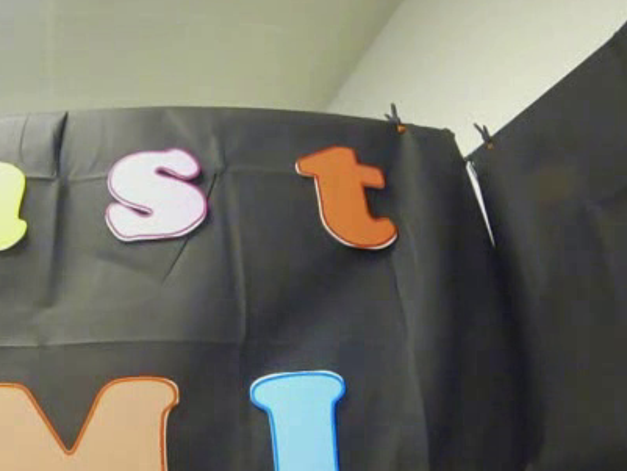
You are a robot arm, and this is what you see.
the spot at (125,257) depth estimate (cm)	88
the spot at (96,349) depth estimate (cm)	74
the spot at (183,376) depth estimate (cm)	75
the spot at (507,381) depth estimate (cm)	97
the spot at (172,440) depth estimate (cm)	68
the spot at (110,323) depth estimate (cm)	78
